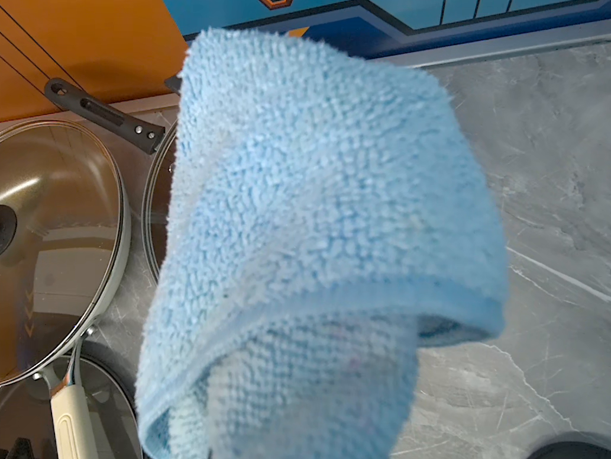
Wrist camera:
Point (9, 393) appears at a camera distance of 46 cm.
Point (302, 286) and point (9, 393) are 57 cm apart.
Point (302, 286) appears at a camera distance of 7 cm.
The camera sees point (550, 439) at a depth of 39 cm.
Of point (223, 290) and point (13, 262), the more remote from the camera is point (13, 262).
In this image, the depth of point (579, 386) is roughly 40 cm.
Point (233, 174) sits 8 cm from the camera.
